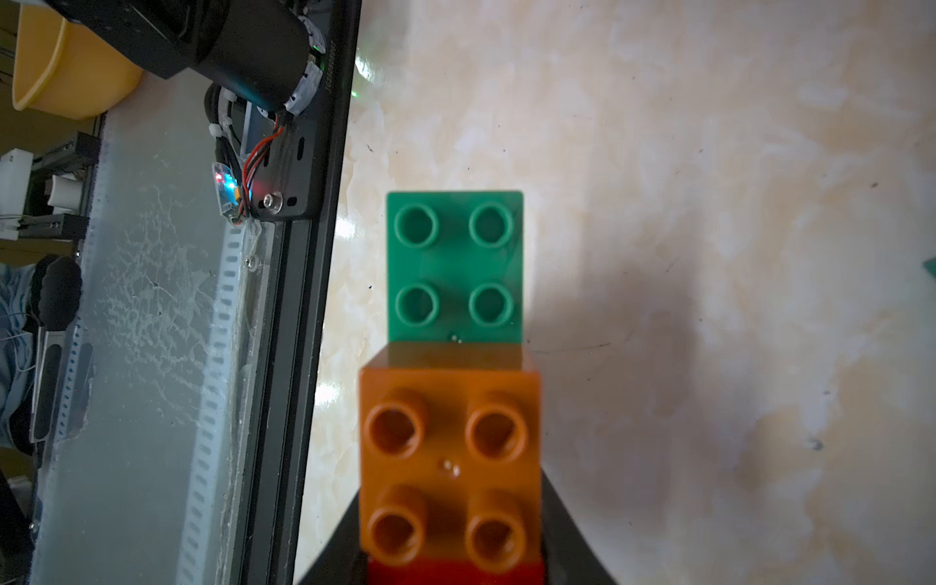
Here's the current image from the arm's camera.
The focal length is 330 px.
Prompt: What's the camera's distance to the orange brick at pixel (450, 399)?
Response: 5.8 cm

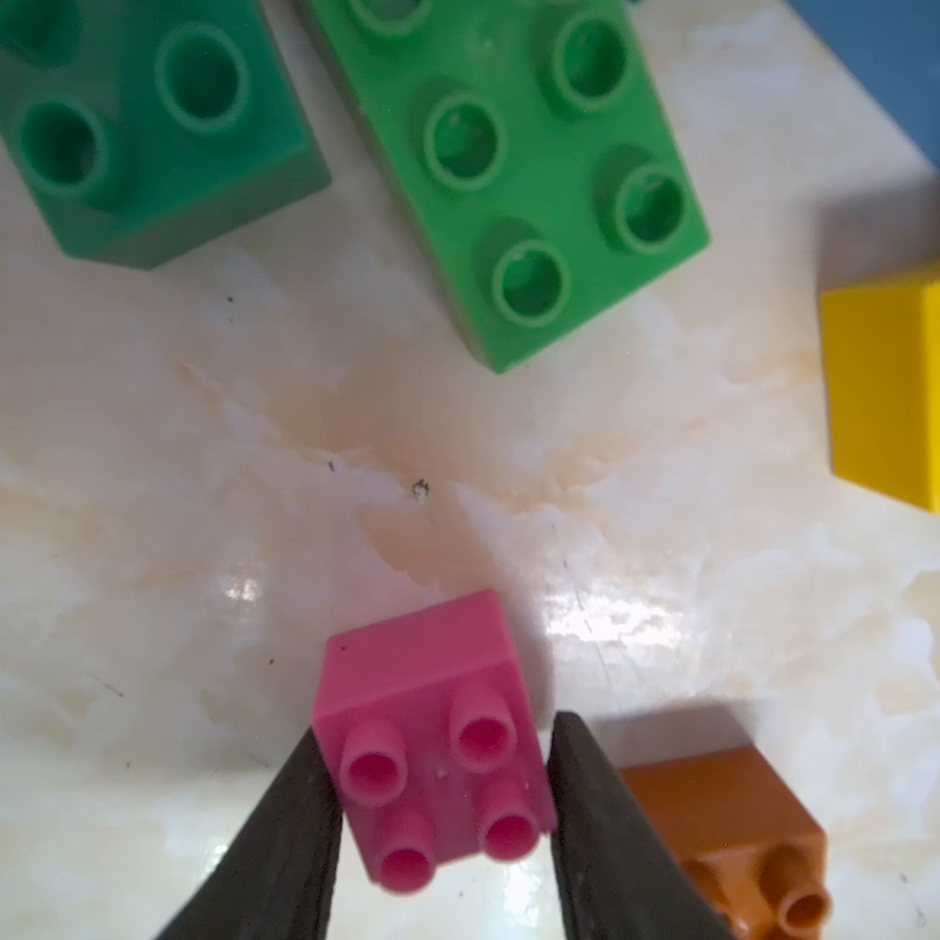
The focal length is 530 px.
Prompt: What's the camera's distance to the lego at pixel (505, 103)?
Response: 5.7 cm

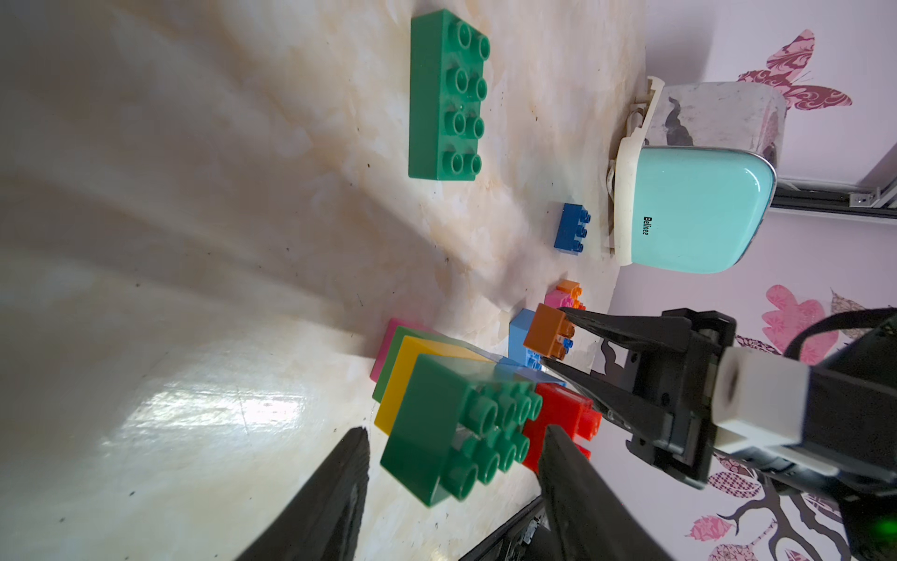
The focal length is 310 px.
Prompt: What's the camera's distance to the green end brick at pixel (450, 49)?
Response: 13.1 cm

